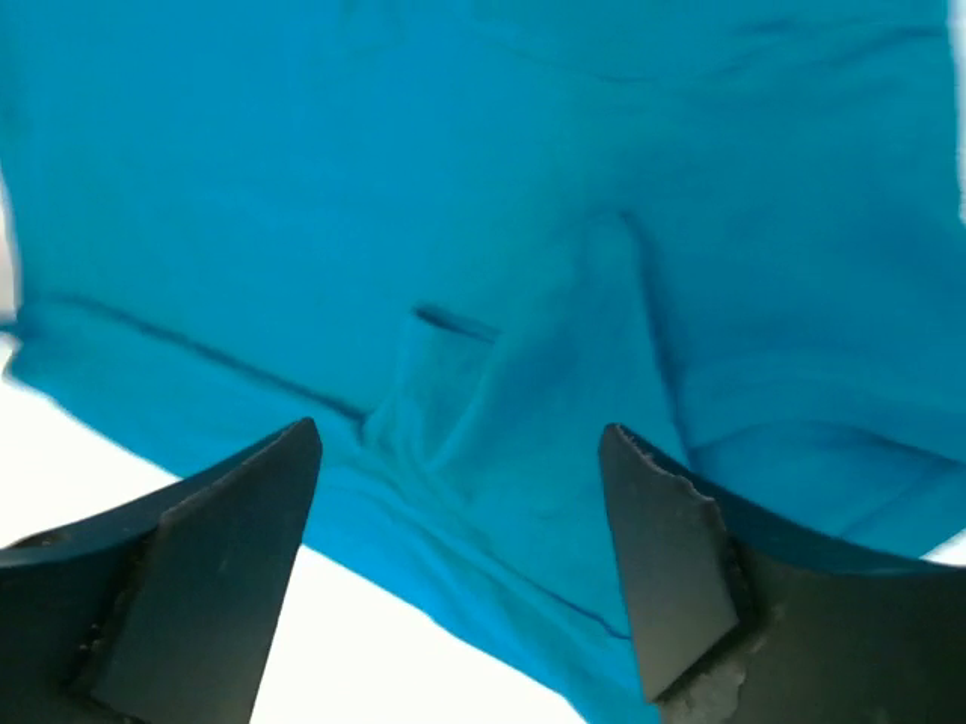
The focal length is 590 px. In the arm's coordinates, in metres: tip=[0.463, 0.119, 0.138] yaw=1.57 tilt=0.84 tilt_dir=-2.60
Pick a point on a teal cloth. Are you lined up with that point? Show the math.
Teal cloth: at (468, 233)
Where the gripper would land, going straight down: (602, 366)
Gap right in the picture: about -0.064 m
Gap up in the picture: about 0.055 m
Picture right, in the arm's axes = (cos(yaw), sin(yaw)) = (cos(1.57), sin(1.57)) = (0.001, 1.000)
Picture up, in the arm's axes = (-sin(yaw), cos(yaw)) = (-1.000, 0.001)
Move = gap right * picture right + gap up * picture up = -0.064 * (0.001, 1.000) + 0.055 * (-1.000, 0.001) = (-0.055, -0.064) m
New position = tip + move = (0.463, 0.119) + (-0.055, -0.064) = (0.408, 0.055) m
Distance to move = sqrt((-0.055)^2 + (-0.064)^2) = 0.084 m
Lined up (within 0.02 m)? 0.084 >= 0.02, so no
